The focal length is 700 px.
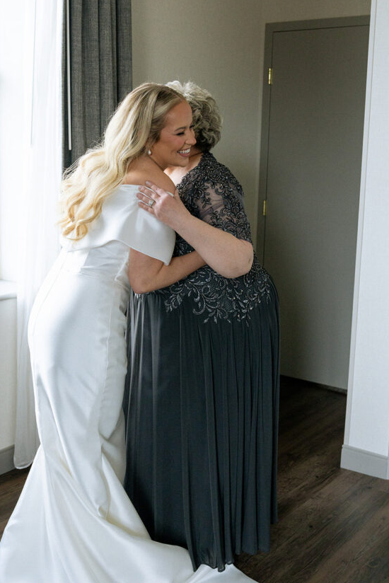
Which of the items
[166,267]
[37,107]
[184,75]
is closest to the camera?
[166,267]

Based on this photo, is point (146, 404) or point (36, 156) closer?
point (146, 404)

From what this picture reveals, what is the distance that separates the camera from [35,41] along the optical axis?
9.46 ft

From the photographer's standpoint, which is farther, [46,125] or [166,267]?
[46,125]

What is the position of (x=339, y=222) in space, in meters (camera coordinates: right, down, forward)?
(0.87, -0.42, 4.25)

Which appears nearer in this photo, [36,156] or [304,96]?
[36,156]

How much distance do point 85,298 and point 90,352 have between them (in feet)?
0.54

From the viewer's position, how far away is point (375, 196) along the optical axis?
308 cm

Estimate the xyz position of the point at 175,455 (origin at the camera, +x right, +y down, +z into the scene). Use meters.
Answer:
(-0.06, 0.54, 2.30)

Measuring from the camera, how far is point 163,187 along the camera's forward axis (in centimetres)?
211

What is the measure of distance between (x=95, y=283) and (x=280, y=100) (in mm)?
2650

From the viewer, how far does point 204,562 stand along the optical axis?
2.31 meters

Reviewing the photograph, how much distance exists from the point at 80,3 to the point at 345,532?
2.38 meters

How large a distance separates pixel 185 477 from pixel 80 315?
0.64 m

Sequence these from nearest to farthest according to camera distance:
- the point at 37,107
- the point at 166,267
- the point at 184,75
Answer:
the point at 166,267 → the point at 37,107 → the point at 184,75

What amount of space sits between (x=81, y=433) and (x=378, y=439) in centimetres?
163

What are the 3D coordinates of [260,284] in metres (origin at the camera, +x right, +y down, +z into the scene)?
(0.23, -0.02, 2.40)

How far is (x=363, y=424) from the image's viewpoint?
325cm

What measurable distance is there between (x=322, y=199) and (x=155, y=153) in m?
2.33

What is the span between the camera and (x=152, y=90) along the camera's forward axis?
2.09 metres

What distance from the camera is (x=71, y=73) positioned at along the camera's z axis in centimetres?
293

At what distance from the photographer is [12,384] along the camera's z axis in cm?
312

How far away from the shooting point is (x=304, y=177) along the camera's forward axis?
434cm
